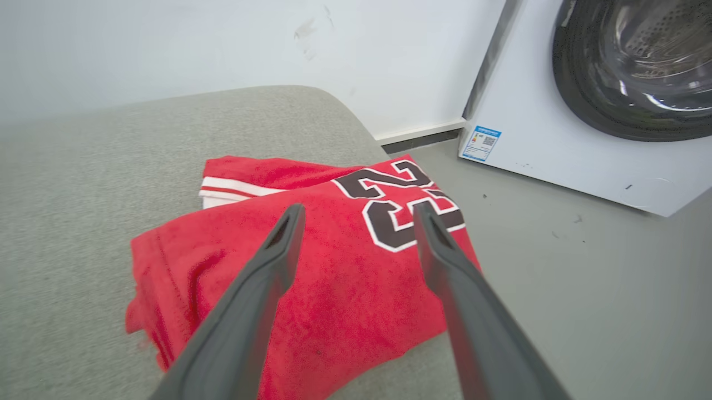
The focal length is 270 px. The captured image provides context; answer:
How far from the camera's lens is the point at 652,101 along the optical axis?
55.6 cm

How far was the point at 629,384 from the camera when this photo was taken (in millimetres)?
480

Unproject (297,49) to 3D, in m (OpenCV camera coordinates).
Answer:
(-0.114, -0.298, 0.546)

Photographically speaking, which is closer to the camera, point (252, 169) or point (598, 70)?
point (252, 169)

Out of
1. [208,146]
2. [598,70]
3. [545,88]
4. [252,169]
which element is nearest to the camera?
[252,169]

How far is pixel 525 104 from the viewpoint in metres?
0.677

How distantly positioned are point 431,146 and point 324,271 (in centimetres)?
85.3

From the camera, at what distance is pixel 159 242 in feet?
0.542

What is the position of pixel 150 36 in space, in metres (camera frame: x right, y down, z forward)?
(-0.339, -0.265, 0.438)

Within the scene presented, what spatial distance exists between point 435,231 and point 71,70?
631 mm

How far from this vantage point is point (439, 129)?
86.2 centimetres

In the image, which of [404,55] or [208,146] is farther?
[404,55]

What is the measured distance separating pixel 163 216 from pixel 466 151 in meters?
0.784

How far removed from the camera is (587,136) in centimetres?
68.1

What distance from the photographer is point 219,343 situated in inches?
2.31

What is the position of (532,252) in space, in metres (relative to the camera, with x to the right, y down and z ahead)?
(0.444, 0.141, 0.668)

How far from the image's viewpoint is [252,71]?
1.769ft

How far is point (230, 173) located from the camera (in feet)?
0.723

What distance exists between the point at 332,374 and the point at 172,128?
29.5 centimetres

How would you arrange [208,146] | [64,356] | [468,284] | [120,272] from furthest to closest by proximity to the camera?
[208,146]
[120,272]
[64,356]
[468,284]

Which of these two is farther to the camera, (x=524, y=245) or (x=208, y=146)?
(x=524, y=245)

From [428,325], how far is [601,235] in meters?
0.825

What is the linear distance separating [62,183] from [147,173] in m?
0.068
